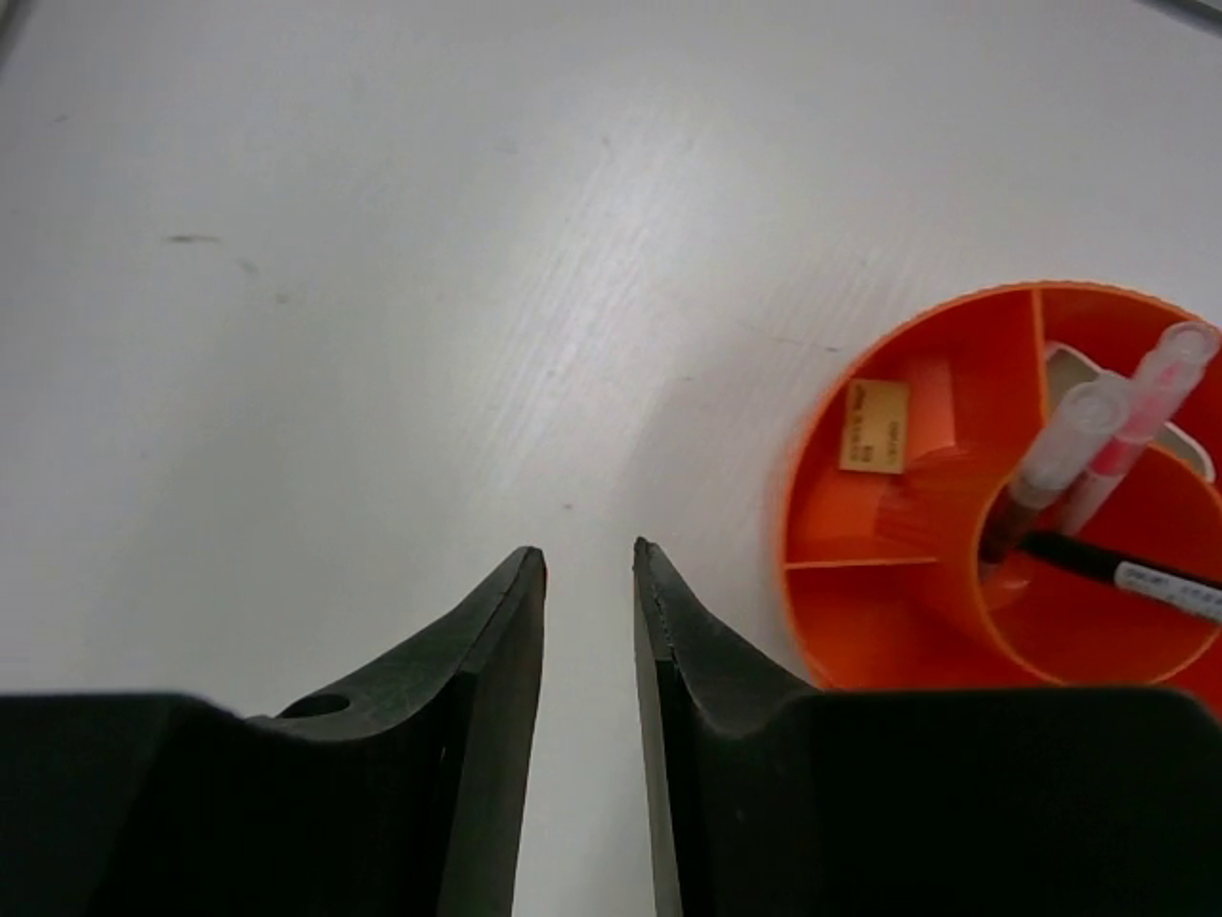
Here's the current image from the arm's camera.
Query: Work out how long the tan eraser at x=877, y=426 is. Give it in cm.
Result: 3.1 cm
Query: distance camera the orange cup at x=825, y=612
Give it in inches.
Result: 8.9 in
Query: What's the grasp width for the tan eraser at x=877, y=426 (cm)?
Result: 2.2 cm
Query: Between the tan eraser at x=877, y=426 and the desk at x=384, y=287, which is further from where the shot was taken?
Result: the desk
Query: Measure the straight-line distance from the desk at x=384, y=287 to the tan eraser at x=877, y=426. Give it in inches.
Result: 8.1 in
